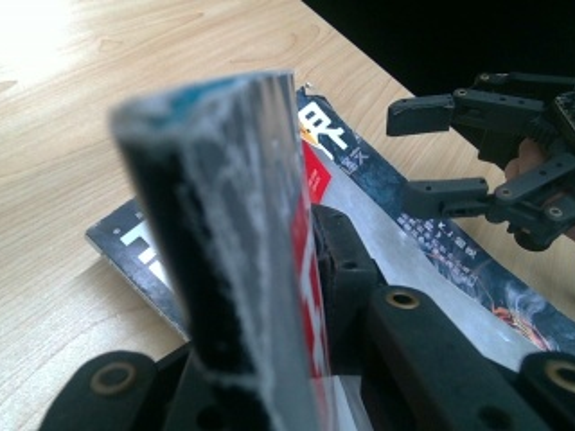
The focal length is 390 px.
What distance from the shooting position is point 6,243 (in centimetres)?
17.9

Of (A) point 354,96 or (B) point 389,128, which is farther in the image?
(A) point 354,96

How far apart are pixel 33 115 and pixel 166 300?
146 millimetres

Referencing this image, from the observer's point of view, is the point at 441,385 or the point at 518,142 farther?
the point at 518,142

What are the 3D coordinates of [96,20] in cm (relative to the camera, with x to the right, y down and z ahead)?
(-14.4, -14.6, 28.1)

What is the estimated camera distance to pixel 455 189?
202 mm

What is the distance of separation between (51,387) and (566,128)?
0.284m

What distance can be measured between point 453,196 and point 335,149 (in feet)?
0.292

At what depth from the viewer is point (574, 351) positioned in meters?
0.252

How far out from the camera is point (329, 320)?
79mm

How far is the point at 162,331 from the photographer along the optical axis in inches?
7.51

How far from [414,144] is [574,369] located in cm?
33.4

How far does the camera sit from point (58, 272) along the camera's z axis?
0.600 ft

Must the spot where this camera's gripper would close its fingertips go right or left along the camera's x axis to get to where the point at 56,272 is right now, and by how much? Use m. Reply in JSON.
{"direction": "left", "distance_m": 0.115}

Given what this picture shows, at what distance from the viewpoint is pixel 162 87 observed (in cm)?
27.5

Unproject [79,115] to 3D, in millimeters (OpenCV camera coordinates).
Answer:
(-129, -62, 233)

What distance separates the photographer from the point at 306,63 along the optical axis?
0.369 m

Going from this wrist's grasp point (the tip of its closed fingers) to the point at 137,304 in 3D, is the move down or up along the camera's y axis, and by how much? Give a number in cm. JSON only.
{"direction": "down", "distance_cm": 3.8}

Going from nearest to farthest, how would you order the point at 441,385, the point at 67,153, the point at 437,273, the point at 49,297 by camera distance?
the point at 441,385
the point at 49,297
the point at 67,153
the point at 437,273

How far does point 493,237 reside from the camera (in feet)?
1.148

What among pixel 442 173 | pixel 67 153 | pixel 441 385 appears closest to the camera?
pixel 441 385

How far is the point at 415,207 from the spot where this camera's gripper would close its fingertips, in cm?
11.7

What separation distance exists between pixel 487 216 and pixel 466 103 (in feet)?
0.255

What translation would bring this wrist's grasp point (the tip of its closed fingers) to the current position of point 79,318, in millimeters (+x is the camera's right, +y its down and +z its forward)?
(-99, 41, 63)

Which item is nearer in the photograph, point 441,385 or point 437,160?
point 441,385

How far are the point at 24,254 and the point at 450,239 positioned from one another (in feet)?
0.835

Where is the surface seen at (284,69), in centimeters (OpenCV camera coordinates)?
(-0.3, -13.1, 34.9)
